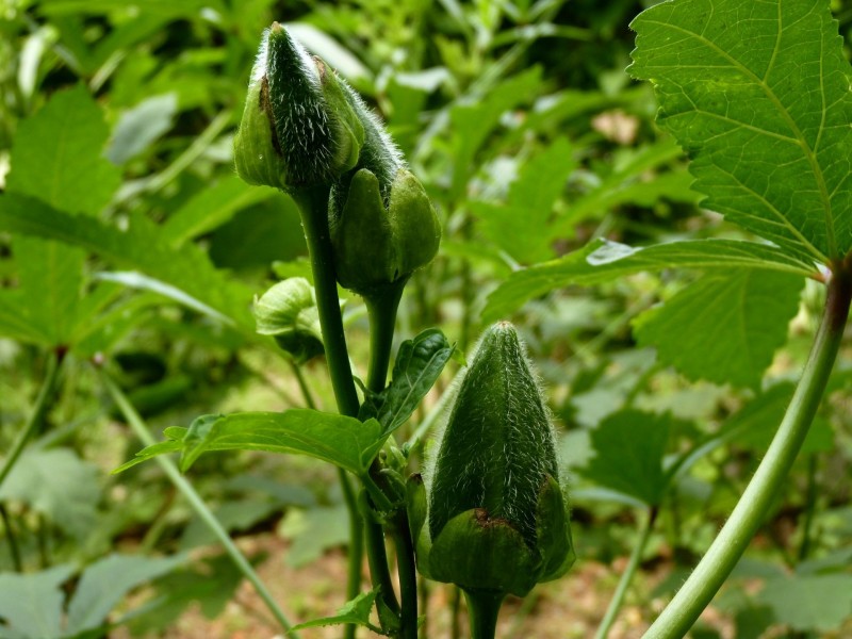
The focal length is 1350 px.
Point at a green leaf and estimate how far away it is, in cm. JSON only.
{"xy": [633, 262], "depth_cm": 31.5}
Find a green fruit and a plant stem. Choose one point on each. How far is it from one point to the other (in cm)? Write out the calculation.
Green fruit: pixel (494, 480), depth ≈ 26.2 cm
Plant stem: pixel (327, 294), depth ≈ 25.2 cm
Difference across the image ≈ 4.8 cm
Depth difference = 26.2 − 25.2 = 1.0 cm
Total distance = √(difference across the image² + depth difference²) = √(4.8² + 1.0²) = 4.9 cm
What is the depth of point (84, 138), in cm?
42.0
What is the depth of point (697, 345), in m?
0.384
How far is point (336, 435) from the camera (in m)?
0.247
